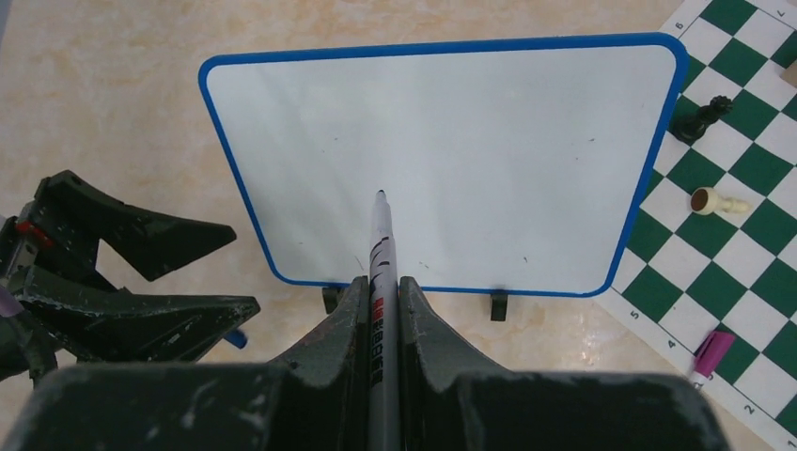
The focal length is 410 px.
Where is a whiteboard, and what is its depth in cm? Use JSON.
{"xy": [502, 132], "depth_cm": 26.5}
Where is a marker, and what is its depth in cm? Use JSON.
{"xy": [382, 415], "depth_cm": 9.2}
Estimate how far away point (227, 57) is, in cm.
25.5
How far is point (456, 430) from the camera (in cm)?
3.3
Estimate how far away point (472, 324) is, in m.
0.378
